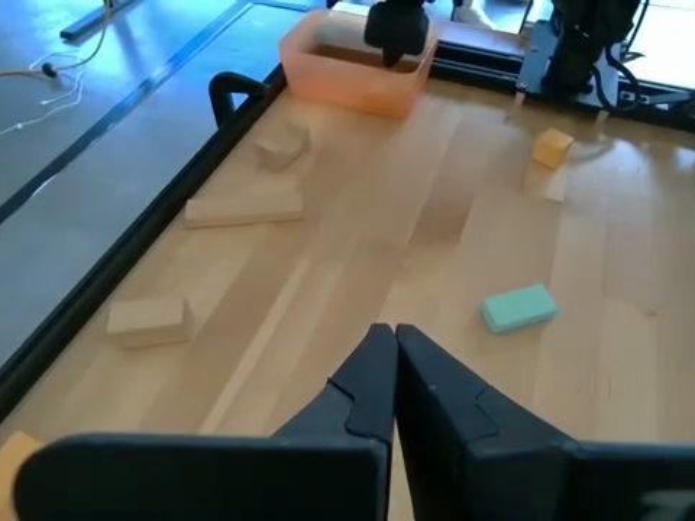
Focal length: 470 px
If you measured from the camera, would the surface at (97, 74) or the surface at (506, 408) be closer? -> The surface at (506, 408)
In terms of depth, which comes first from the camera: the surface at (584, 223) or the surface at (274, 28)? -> The surface at (584, 223)
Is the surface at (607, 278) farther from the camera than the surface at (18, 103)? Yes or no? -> No
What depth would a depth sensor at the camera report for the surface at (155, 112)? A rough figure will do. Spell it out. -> Two hundred twenty-seven centimetres
